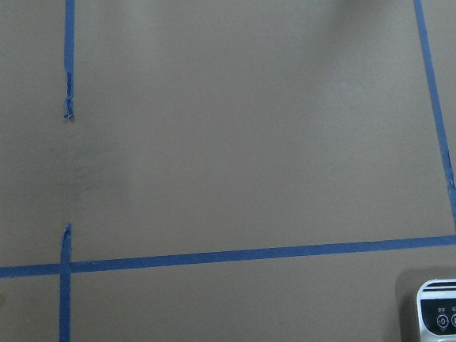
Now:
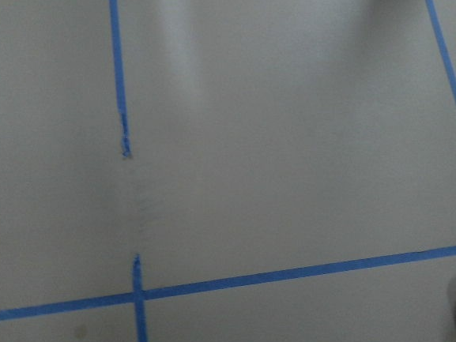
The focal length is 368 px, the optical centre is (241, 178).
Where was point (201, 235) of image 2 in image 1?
[139, 208]
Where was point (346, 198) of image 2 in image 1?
[300, 181]
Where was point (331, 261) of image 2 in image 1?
[277, 246]
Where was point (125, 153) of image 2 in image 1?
[67, 115]
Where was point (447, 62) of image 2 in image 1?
[423, 45]
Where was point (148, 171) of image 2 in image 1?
[88, 135]
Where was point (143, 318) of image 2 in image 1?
[68, 292]
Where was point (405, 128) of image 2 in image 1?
[370, 111]
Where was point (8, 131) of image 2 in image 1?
out of view
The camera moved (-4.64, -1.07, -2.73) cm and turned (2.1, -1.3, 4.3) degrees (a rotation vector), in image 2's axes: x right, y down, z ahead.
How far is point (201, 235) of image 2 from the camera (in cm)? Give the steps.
Same point in image 1: (139, 208)
Lens distortion: small
Corrected for the turn = (139, 208) rotated by (-2.1, 1.3, -4.3) degrees = (151, 229)
Disparity in x = 151 - 201 = -50 px
Pixels from centre = 151 - 241 = -90 px
Depth = (focal length · move right - pixels from centre · move ahead) / disparity = (368 · (-4.64) - (-90) · (-2.73)) / (-50) = (-1707.52 - 245.7) / (-50) = -1953.22 / (-50) = 39.1 cm
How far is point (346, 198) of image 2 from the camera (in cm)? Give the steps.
Same point in image 1: (300, 181)
Lens distortion: small
Corrected for the turn = (300, 181) rotated by (-2.1, 1.3, -4.3) degrees = (309, 190)
Disparity in x = 309 - 346 = -37 px
Pixels from centre = 309 - 241 = 68 px
Depth = (focal length · move right - pixels from centre · move ahead) / disparity = (368 · (-4.64) - 68 · (-2.73)) / (-37) = (-1707.52 - (-185.64)) / (-37) = -1521.88 / (-37) = 41.1 cm
